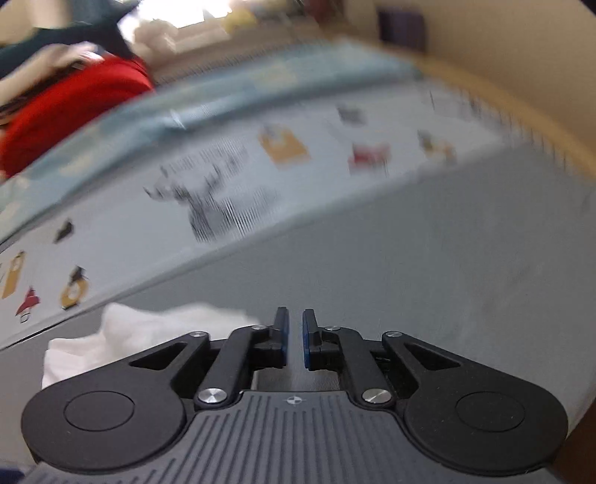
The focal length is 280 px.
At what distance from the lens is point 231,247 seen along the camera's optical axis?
31.3cm

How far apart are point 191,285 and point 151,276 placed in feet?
0.20

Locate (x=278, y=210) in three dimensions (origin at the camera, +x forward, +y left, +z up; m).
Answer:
(0.343, 0.022, 0.049)

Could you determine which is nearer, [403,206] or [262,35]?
[403,206]

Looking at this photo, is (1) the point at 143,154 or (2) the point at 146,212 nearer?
(2) the point at 146,212

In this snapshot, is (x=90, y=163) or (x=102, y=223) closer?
(x=102, y=223)

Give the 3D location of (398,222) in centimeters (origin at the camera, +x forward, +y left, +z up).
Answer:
(30.5, -11.7, 3.2)

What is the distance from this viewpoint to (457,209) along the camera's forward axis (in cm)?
30.7

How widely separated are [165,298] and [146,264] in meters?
0.07

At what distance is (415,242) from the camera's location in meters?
0.28

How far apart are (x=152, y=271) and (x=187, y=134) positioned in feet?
1.27

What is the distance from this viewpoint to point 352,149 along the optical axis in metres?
0.42

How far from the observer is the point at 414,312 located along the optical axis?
0.758 feet

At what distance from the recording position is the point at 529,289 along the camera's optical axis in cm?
21.9

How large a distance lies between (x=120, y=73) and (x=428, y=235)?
2.883 ft

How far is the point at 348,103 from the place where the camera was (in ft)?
1.82

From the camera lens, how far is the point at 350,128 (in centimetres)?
47.0

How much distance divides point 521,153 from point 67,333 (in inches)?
31.04

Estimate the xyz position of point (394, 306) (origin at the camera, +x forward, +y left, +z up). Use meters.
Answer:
(0.239, -0.089, -0.051)

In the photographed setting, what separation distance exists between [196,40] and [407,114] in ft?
3.86

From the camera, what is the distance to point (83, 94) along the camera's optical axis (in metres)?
0.51

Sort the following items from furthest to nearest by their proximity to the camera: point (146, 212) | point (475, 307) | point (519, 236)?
point (146, 212), point (519, 236), point (475, 307)

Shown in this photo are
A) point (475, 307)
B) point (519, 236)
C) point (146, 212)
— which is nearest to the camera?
point (475, 307)
